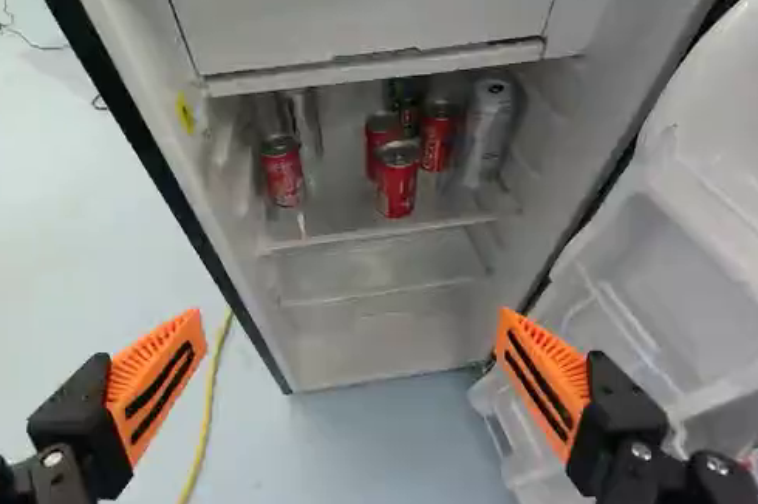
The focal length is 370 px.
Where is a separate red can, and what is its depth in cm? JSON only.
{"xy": [399, 153], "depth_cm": 50.2}
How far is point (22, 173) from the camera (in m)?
1.316
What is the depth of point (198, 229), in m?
0.381
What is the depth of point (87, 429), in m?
0.106
